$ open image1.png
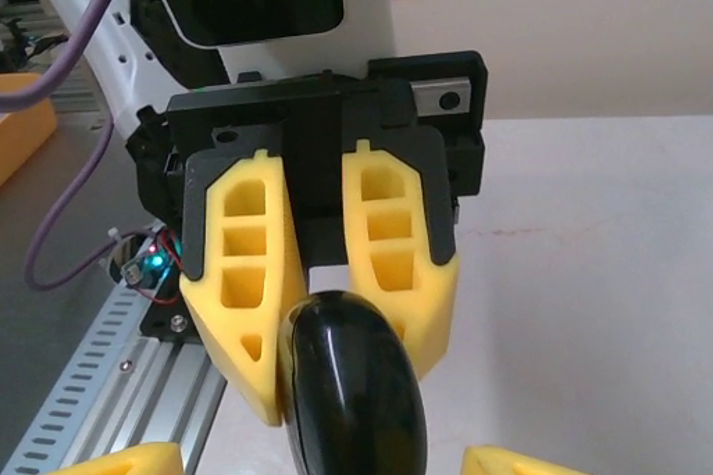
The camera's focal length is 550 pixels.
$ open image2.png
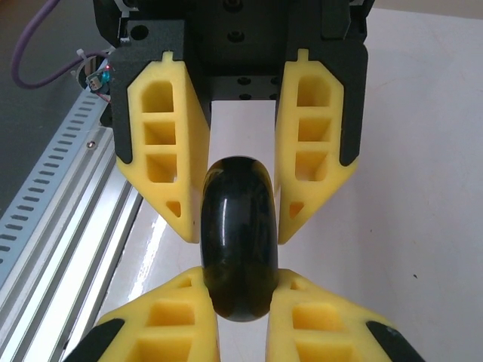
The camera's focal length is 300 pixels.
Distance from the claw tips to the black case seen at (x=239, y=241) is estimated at 2.8 centimetres.
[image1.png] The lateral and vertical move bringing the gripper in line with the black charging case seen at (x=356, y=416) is 0.6 centimetres right and 1.0 centimetres up.
